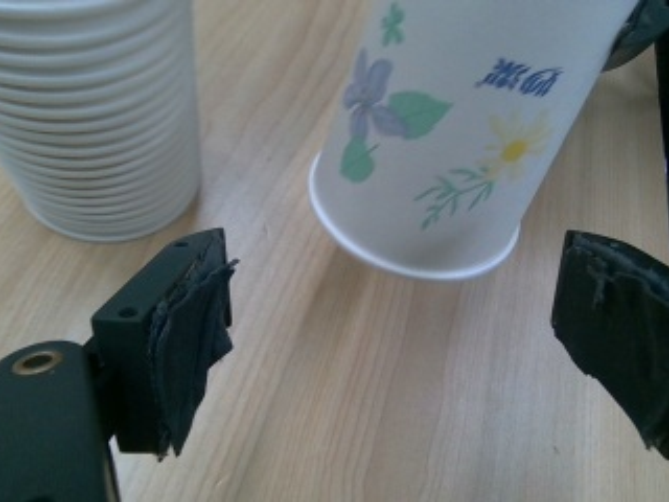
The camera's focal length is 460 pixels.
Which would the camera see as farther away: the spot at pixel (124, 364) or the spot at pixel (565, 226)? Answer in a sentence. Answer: The farther one is the spot at pixel (565, 226).
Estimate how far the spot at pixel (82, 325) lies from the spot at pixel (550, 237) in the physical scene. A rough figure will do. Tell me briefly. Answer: Best guess: 9 inches.
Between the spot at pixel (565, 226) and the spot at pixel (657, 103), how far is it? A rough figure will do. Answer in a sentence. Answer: The distance is about 6 inches.
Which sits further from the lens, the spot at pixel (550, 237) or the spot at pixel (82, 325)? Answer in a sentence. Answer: The spot at pixel (550, 237) is deeper.
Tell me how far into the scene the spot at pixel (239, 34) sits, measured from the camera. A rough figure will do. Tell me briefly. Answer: About 10 inches.
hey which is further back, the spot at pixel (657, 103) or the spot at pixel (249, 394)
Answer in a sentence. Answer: The farther one is the spot at pixel (657, 103).
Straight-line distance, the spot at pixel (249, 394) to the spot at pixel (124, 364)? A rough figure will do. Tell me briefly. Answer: 4 inches
